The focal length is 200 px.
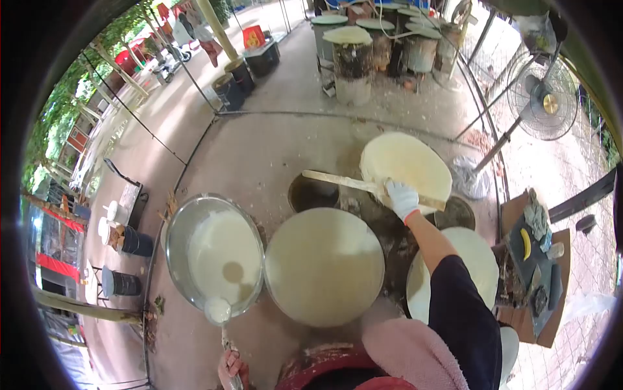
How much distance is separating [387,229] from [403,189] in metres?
0.42

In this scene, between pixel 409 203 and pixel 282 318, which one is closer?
pixel 409 203

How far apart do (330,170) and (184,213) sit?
119.0 cm

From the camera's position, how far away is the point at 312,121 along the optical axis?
183.2 centimetres

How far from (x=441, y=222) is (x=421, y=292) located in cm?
99.4

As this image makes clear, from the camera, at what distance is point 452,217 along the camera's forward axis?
1.18 m

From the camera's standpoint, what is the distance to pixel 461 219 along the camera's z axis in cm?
110.3

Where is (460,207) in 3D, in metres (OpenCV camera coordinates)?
(0.842, -0.001, 1.039)

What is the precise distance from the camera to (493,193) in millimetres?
1407

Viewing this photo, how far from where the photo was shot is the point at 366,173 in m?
0.72

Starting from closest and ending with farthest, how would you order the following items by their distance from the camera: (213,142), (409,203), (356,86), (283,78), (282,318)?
1. (409,203)
2. (282,318)
3. (356,86)
4. (213,142)
5. (283,78)

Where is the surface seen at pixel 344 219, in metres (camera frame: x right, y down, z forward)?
(0.061, 0.037, 0.640)

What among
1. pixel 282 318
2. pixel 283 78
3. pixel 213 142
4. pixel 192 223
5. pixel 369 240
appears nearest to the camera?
pixel 369 240

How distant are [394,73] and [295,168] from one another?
1.76 metres

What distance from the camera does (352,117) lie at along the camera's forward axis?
1.80 m

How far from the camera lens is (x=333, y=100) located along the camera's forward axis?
193.6cm

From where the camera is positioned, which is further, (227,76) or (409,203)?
(227,76)

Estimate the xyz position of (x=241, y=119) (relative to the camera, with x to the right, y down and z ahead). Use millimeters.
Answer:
(-943, -990, 1950)

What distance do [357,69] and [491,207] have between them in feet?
5.73

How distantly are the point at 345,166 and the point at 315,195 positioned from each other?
16.41 inches

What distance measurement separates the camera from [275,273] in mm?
599

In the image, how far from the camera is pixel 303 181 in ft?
4.44

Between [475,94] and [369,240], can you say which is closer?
[369,240]
